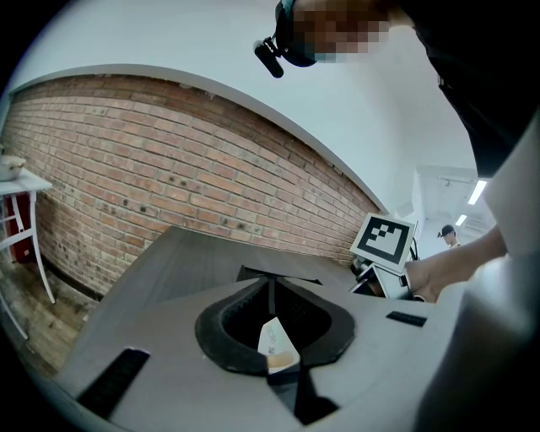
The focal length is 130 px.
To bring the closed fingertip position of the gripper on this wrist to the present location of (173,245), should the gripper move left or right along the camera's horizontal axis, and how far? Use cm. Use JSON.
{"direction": "left", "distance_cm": 36.3}

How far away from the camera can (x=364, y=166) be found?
2.597ft

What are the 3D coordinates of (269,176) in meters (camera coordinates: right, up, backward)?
(-0.008, 0.215, -0.681)

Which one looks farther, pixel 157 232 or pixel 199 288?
pixel 157 232

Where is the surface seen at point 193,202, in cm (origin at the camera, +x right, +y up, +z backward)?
(-37.2, 6.2, -55.6)

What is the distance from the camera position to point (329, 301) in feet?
0.200

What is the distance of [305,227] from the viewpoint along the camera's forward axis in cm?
85.2

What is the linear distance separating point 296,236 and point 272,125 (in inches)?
27.56

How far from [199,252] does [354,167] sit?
101.5cm

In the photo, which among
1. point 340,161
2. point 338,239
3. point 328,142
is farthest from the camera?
point 338,239

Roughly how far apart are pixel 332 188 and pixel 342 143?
328mm

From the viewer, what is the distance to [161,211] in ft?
1.635

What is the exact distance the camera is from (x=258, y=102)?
0.455 m

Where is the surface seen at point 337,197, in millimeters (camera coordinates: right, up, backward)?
(515, 141, -924)

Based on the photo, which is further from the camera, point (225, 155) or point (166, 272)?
point (225, 155)

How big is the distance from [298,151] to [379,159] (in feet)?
2.663

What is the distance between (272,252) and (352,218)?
33.32 inches

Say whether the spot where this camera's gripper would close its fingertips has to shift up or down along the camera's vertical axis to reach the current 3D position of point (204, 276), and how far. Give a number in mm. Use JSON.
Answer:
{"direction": "down", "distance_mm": 120}

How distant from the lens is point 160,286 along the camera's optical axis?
0.213 metres

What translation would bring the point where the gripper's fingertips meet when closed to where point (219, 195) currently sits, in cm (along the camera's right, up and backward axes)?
(-26.1, 15.5, -48.9)

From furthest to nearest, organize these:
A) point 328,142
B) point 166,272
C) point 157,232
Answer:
point 328,142
point 157,232
point 166,272

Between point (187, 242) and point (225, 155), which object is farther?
point (225, 155)

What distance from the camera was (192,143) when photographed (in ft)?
1.624

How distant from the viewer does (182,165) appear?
50.0cm

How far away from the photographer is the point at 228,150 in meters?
0.568

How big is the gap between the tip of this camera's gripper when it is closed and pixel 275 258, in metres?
0.558

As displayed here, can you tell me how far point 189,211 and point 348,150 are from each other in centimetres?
98.7
